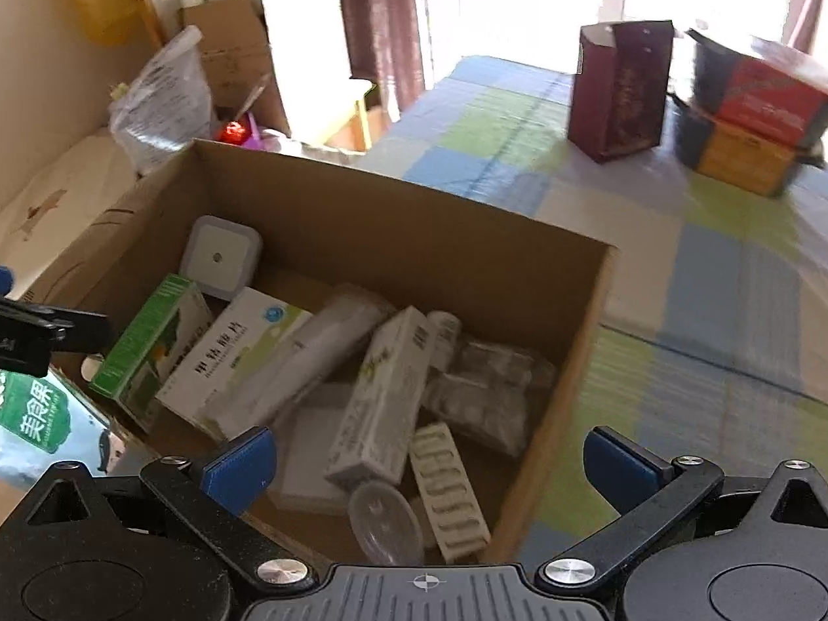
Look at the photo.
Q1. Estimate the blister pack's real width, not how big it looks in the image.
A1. ~28 millimetres

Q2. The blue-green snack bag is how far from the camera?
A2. ~409 millimetres

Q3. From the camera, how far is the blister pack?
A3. ~260 millimetres

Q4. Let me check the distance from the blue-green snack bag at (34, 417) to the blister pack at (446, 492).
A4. ~472 millimetres

